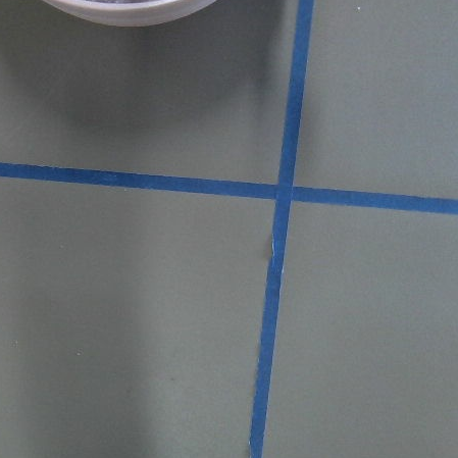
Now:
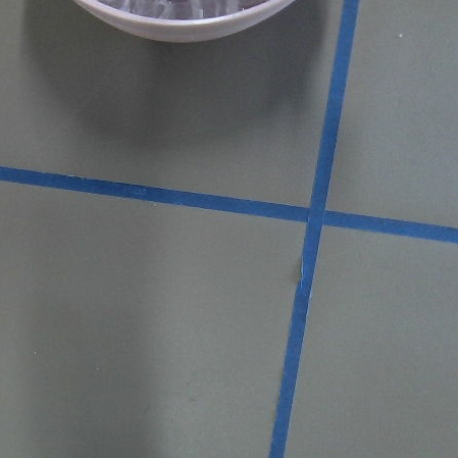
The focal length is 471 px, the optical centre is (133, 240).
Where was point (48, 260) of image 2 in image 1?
[24, 250]
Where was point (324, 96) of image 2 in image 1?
[287, 73]
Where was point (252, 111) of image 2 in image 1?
[216, 92]
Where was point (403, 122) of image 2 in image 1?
[365, 95]
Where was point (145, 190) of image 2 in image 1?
[115, 176]
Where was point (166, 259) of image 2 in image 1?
[140, 243]
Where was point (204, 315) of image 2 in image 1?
[180, 296]
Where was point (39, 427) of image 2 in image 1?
[25, 415]
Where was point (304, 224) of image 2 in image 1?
[273, 201]
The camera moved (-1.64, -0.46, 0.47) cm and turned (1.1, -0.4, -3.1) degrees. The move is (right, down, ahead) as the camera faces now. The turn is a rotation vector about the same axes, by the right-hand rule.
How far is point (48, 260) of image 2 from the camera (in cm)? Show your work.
In image 1: (24, 250)
Lens distortion: small
Corrected for the turn = (24, 250) rotated by (-1.1, 0.4, 3.1) degrees = (27, 253)
Disparity in x = 27 - 48 = -21 px
Pixels from centre = 27 - 133 = -106 px
Depth = (focal length * move right - pixels from centre * move ahead) / disparity = (471 * (-1.64) - (-106) * 0.47) / (-21) = (-772.44 - (-49.82)) / (-21) = -722.62 / (-21) = 34.4 cm
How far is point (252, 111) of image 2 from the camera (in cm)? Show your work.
In image 1: (216, 92)
Lens distortion: small
Corrected for the turn = (216, 92) rotated by (-1.1, 0.4, 3.1) degrees = (227, 106)
Disparity in x = 227 - 252 = -25 px
Pixels from centre = 227 - 133 = 94 px
Depth = (focal length * move right - pixels from centre * move ahead) / disparity = (471 * (-1.64) - 94 * 0.47) / (-25) = (-772.44 - 44.18) / (-25) = -816.62 / (-25) = 32.7 cm
